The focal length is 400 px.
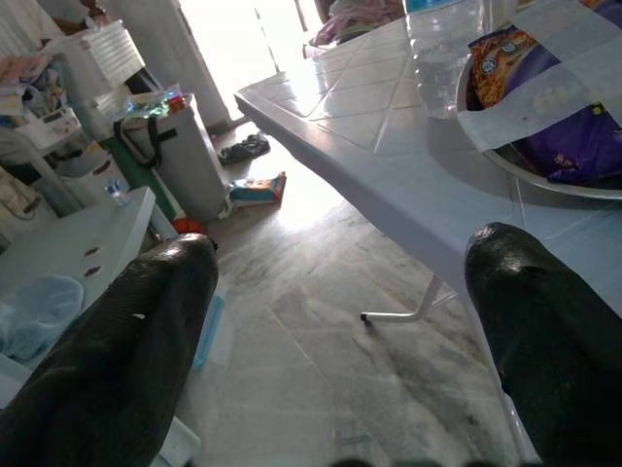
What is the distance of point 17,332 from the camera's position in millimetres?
773

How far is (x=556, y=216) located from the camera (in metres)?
0.217

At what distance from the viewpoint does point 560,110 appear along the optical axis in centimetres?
21.8

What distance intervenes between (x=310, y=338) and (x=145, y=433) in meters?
1.056

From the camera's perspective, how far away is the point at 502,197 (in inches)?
9.71

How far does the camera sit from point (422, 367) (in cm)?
93.4

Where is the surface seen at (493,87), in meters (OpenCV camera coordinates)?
(0.116, -0.095, 0.254)

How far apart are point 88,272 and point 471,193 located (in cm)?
91.5

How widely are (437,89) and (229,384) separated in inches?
37.07

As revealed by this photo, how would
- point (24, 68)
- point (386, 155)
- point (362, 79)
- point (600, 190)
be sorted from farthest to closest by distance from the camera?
point (24, 68), point (362, 79), point (386, 155), point (600, 190)

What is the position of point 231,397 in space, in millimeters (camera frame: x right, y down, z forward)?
(-214, 425, 1020)

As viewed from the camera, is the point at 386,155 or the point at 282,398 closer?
the point at 386,155

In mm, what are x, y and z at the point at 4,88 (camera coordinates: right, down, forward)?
(-958, -450, 1210)

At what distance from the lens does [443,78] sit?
0.344 metres

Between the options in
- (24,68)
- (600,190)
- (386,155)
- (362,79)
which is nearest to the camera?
(600,190)

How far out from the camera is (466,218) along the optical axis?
0.794 feet

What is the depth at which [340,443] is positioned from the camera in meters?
0.863

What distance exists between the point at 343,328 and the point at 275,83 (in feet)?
2.170

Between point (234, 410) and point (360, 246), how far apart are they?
62.4 cm

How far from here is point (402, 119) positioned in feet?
1.318

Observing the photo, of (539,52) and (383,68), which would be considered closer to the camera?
(539,52)

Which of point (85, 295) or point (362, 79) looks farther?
point (85, 295)

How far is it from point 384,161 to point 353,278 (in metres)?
0.898
